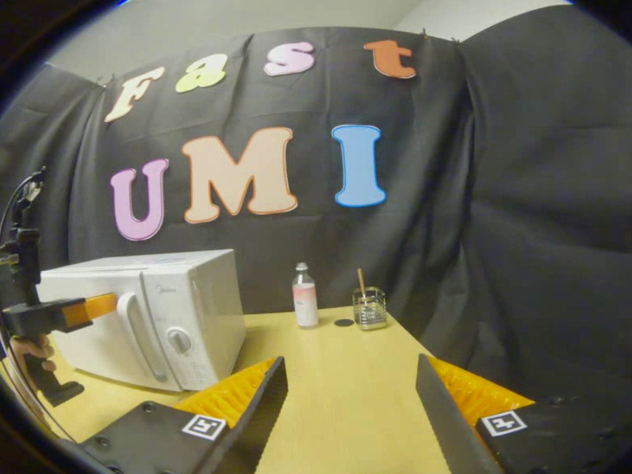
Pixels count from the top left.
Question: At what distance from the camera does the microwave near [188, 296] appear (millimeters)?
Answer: 329 millimeters

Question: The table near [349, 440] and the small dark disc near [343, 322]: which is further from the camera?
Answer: the small dark disc

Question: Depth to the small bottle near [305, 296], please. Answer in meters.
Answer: 0.680 meters

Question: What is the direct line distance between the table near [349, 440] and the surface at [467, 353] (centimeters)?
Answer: 83.8 centimeters

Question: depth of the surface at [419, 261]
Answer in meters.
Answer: 0.823 meters

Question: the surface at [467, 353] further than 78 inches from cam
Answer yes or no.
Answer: no

